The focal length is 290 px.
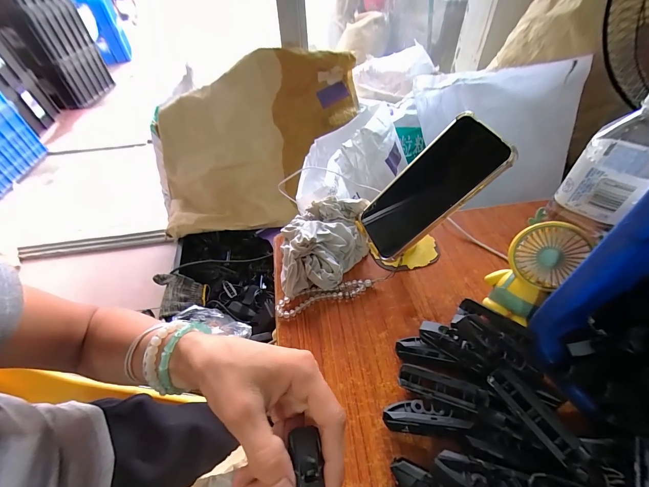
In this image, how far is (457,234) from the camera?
0.40 metres

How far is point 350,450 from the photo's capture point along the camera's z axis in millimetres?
241

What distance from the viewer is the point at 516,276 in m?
0.29

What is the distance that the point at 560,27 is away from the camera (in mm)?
726

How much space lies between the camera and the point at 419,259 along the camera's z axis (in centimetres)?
37.3

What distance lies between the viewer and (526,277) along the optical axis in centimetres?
28.3

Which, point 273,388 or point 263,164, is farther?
point 263,164

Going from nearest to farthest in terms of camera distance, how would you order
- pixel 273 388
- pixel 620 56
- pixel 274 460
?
pixel 274 460 → pixel 273 388 → pixel 620 56

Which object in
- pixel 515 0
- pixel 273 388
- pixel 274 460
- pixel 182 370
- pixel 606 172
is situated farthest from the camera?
pixel 515 0

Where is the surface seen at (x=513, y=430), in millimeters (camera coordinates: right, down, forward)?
(150, 149, 229)

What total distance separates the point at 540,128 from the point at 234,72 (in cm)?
83.7

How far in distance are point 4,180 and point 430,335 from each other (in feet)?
7.88

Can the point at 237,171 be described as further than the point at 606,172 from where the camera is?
Yes

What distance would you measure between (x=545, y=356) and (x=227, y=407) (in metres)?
0.28

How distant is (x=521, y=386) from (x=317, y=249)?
0.742 feet

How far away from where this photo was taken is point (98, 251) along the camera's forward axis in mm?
1256

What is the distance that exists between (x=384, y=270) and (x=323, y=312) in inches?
3.77

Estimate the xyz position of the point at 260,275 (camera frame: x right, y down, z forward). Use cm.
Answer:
(-17.4, 8.7, 78.4)

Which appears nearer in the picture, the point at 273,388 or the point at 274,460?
the point at 274,460

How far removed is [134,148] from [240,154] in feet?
5.34

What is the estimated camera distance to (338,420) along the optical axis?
0.571ft

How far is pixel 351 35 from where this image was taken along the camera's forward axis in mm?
2038

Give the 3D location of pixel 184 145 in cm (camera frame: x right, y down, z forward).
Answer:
(-41.9, -29.4, 86.6)
